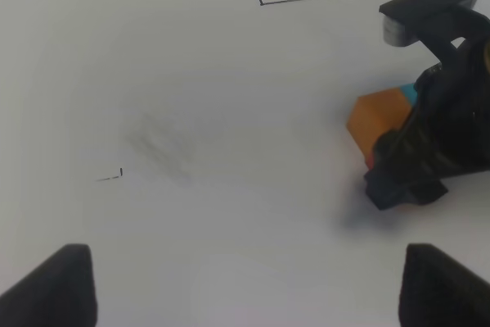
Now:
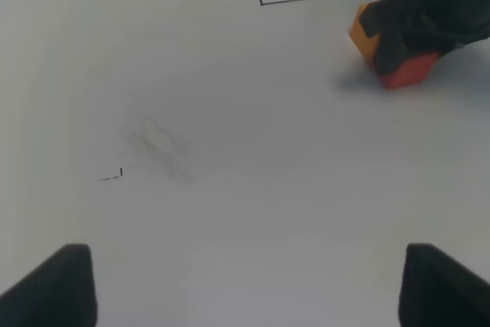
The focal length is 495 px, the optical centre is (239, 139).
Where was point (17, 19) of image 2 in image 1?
[17, 19]
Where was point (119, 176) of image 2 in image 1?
[120, 176]
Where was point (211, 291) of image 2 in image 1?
[211, 291]
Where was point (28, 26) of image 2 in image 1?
[27, 26]
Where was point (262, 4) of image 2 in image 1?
[261, 4]
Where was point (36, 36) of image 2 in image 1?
[36, 36]
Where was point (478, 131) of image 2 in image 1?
hidden
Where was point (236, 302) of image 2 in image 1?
[237, 303]
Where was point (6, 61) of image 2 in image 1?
[6, 60]
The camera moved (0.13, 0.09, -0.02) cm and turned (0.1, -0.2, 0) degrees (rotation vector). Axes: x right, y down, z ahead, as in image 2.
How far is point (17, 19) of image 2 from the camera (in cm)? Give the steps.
Match in image 1: (17, 19)
Lens distortion: small
Without the rotation = (17, 19) rotated by (-0.1, 0.2, 0) degrees = (19, 20)
Shift in x = 19 − 17 = 2 px, too small to triangulate
Estimated depth ≈ 47.0 cm
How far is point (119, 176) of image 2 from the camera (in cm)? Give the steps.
Match in image 1: (120, 176)
Lens distortion: small
Without the rotation = (120, 176) rotated by (-0.1, 0.2, 0) degrees = (122, 177)
Shift in x = 122 − 119 = 3 px, too small to triangulate
Estimated depth ≈ 38.5 cm
